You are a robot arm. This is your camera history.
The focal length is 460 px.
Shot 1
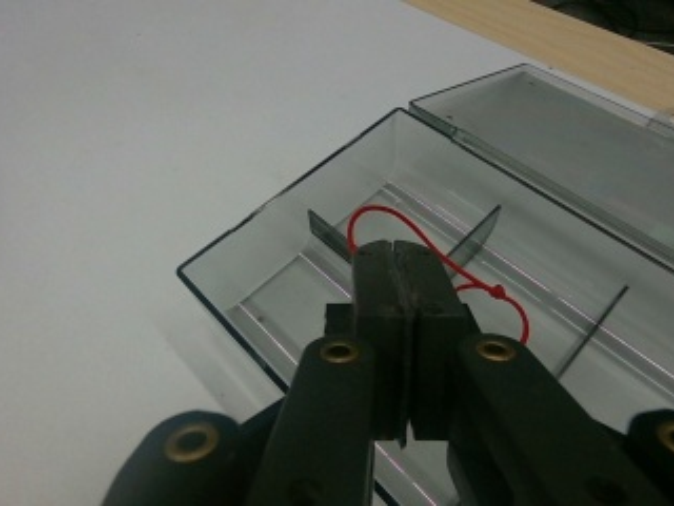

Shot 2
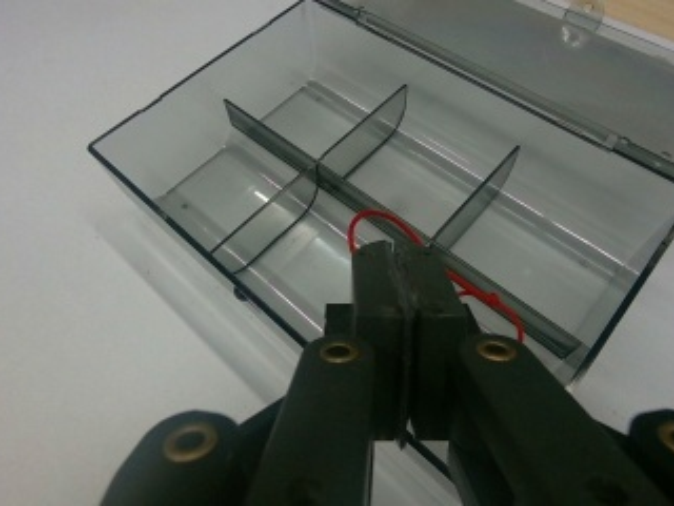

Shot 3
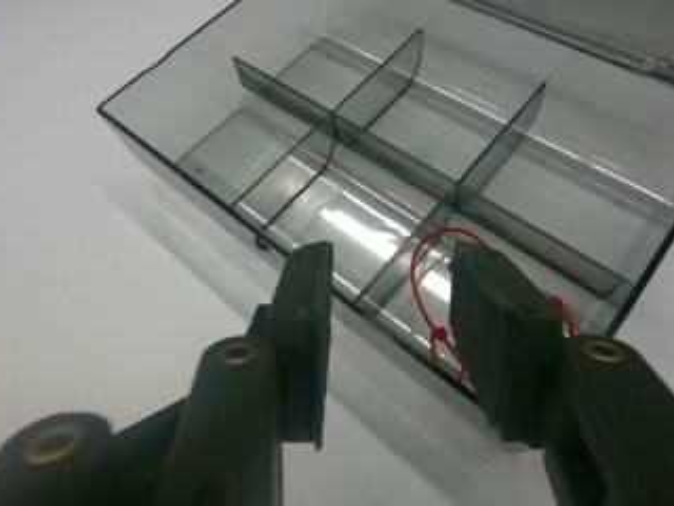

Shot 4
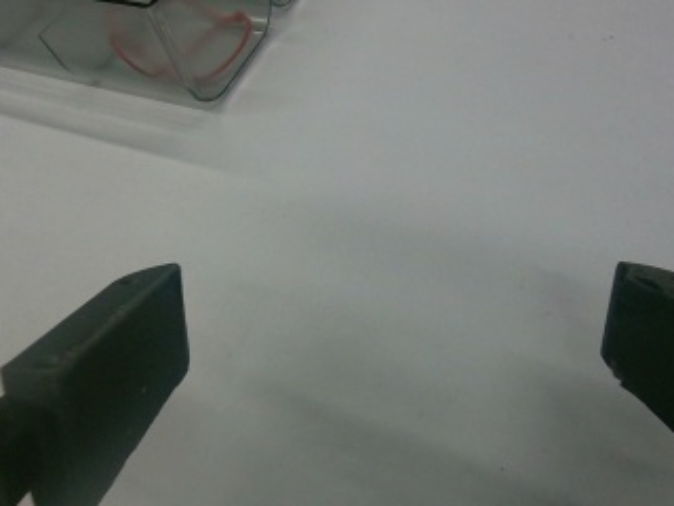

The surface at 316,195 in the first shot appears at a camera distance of two hundred three millimetres.
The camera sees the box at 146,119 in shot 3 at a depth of one hundred eighty-nine millimetres.
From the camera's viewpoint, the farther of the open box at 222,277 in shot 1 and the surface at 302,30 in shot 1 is the surface at 302,30 in shot 1.
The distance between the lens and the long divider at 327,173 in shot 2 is one hundred ninety-three millimetres.
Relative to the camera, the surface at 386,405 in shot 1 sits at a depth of eighty-one millimetres.
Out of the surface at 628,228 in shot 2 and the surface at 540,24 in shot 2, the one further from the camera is the surface at 540,24 in shot 2.
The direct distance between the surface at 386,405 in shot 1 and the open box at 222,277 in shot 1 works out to one hundred twenty-two millimetres.
